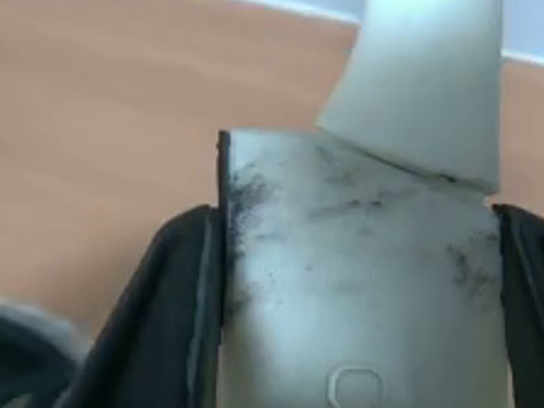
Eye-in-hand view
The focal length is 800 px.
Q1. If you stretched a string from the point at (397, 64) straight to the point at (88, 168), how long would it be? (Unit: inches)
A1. roughly 19.7 inches

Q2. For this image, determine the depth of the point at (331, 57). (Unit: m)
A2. roughly 0.596 meters

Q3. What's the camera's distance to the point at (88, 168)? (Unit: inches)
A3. roughly 23.6 inches

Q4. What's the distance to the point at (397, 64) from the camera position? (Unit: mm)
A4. roughly 124 millimeters

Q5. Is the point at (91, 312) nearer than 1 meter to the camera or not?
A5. yes

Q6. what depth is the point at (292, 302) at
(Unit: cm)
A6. roughly 11.6 centimeters

